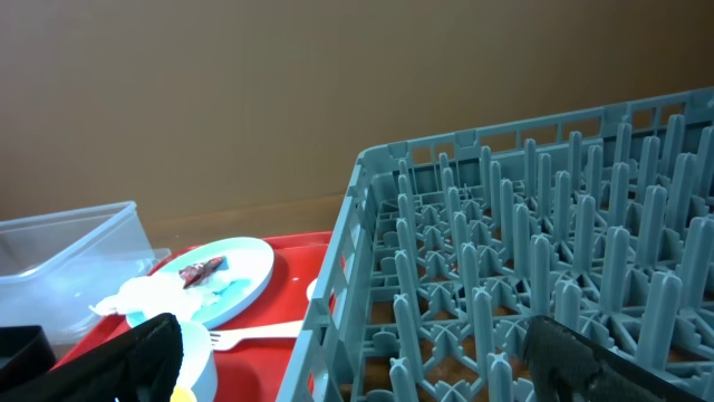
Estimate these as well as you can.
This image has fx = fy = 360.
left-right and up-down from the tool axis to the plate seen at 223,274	left: 16.7 cm; down: 20.4 cm
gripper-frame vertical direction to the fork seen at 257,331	down
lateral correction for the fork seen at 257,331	left: 9.7 cm
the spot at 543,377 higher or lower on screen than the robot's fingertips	lower
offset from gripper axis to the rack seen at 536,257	right: 13.7 cm; down: 8.1 cm
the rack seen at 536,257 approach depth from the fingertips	15.9 cm
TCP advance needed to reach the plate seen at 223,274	30.5 cm
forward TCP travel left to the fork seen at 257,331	20.0 cm
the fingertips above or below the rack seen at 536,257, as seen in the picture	below
